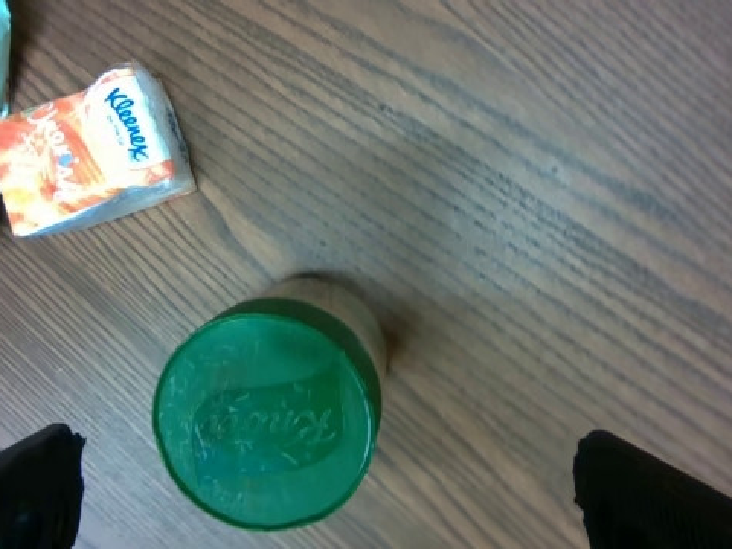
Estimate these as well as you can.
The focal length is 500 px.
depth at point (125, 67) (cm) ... 18.8
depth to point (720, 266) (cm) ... 20.8
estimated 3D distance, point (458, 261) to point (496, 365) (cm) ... 4.8
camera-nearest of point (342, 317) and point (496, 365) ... point (342, 317)
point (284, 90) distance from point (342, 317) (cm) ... 10.9
